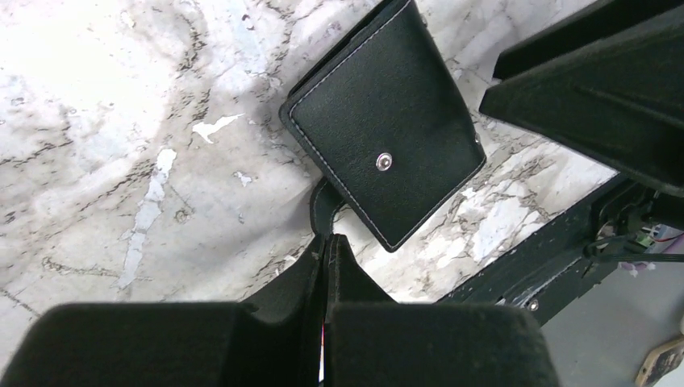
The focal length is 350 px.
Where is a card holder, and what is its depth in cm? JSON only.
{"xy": [376, 117], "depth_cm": 15.4}
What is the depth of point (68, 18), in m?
0.11
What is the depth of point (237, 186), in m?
0.15
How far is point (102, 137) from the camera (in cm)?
12.6
